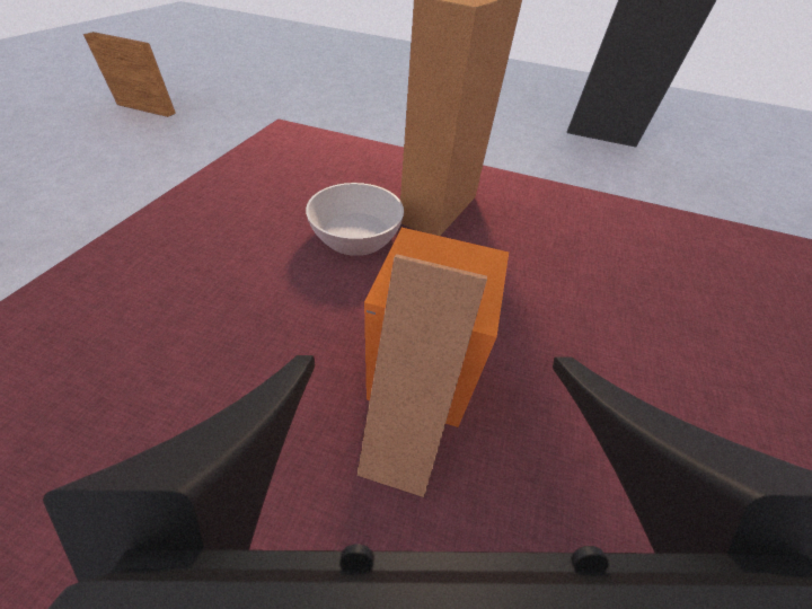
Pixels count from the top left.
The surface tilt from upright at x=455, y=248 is 90 degrees.
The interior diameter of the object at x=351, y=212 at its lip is 114 mm.
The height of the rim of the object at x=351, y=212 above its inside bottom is 36 mm.
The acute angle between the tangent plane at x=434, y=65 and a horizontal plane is 90 degrees.
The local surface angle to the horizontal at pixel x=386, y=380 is 66 degrees.
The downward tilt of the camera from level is 48 degrees.
